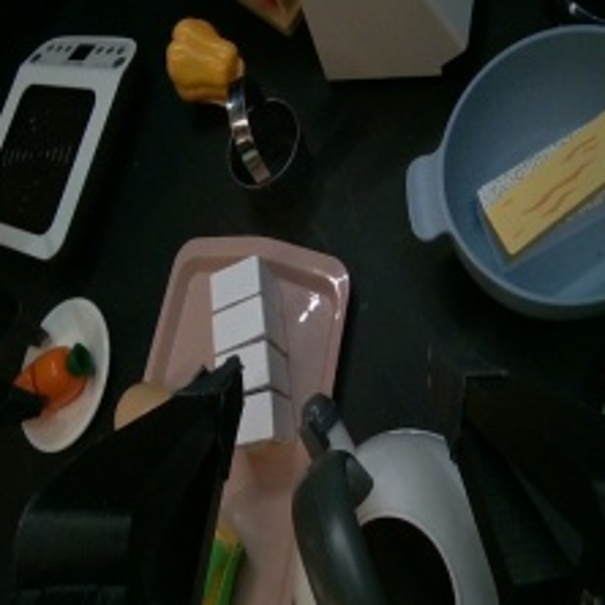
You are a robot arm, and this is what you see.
depth gap the yellow pepper at (205, 61) vs the spot at pixel (344, 382) ... 3 inches.
the yellow pepper at (205, 61)–the spot at pixel (486, 132) distance ... 9 inches.
distance camera to the spot at pixel (66, 328) ... 16 inches.
d(the blue-grey bowl at (551, 164), the spot at pixel (66, 328)) ... 16 inches.
camera range to the blue-grey bowl at (551, 164) ... 10 inches.
farther from camera (the spot at pixel (91, 83) vs the spot at pixel (486, 132)) ... The spot at pixel (91, 83).
